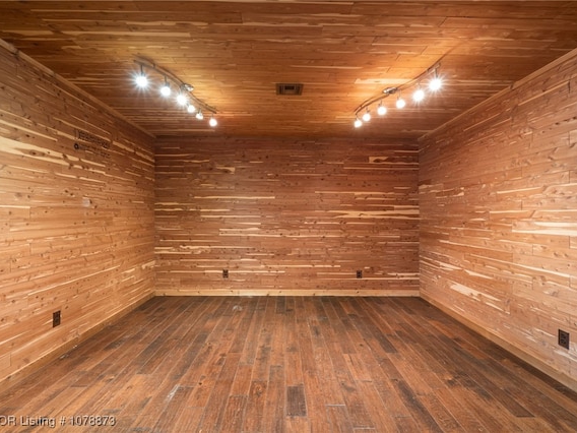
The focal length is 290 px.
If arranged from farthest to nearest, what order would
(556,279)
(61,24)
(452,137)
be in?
(452,137) → (556,279) → (61,24)

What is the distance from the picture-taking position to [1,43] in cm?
226

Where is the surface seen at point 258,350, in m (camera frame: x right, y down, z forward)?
(-0.32, 1.40, 3.08)

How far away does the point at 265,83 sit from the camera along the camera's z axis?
118 inches

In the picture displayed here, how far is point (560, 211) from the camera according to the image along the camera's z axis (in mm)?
2596

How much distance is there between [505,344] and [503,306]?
15.3 inches

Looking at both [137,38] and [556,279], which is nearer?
[137,38]

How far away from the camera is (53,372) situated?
2607 mm

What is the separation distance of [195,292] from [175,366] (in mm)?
2501

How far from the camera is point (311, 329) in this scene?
3.65 meters

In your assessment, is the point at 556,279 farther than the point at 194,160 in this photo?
No

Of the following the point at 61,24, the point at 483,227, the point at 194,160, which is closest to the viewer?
the point at 61,24

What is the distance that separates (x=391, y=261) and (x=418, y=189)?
1.37 m

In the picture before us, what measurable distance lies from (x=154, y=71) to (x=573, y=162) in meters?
3.72

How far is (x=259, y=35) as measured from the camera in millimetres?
2203

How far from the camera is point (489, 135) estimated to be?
3504mm

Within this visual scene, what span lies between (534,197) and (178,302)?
4840 mm

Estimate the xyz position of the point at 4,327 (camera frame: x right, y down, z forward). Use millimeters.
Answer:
(-2284, 895, 2313)

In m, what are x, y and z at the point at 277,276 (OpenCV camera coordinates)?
(-0.20, 1.08, 5.23)

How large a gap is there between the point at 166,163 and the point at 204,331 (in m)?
3.08

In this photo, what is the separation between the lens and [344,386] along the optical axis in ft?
7.96

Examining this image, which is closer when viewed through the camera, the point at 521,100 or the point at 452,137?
the point at 521,100

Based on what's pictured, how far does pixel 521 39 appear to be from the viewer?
228cm
